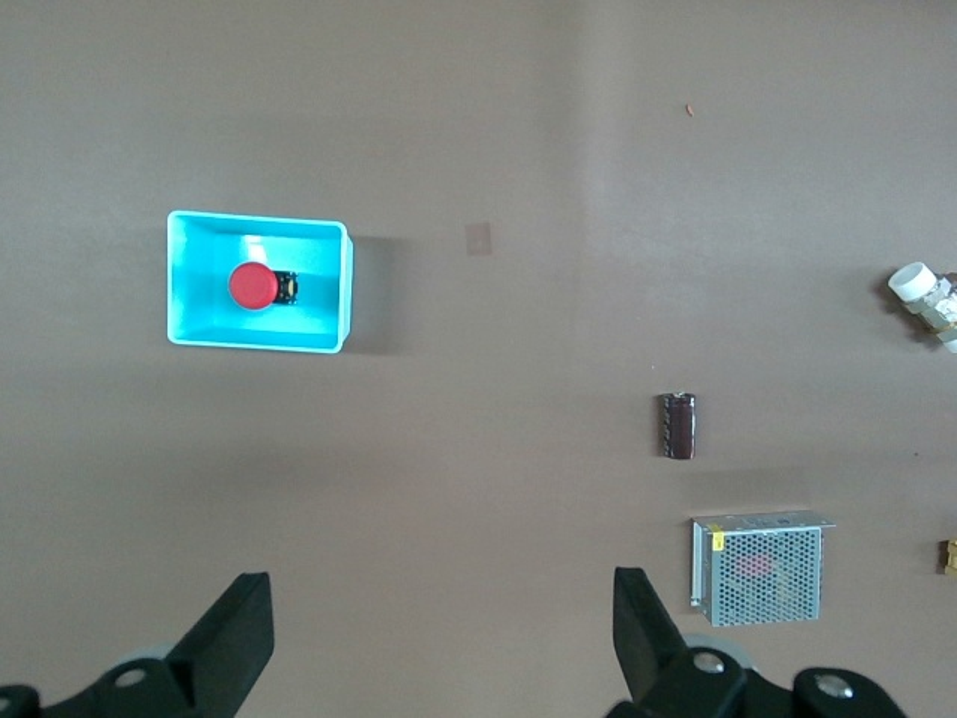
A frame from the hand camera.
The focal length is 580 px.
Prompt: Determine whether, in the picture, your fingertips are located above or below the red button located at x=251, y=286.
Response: below

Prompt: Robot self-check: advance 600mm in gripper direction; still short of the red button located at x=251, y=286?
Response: no

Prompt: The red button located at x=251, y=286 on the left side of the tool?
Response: yes

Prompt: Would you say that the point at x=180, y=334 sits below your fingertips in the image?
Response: no

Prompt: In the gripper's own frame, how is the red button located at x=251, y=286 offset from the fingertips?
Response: left: 178mm, up: 99mm, forward: 316mm

